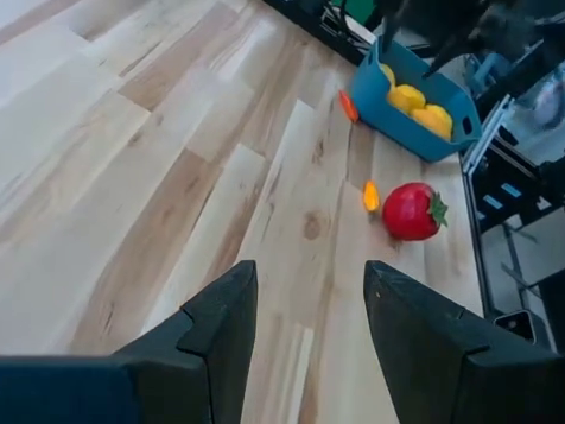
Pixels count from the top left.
Operator: Compared with the jaws, is the red fruit at (413,206) on the left or the right?
Robot: right
Operator: Looking down the gripper's axis, how far ahead of the tips is the red fruit at (413,206) in millimeters? No need to be exact. Digits only.
Robot: 304
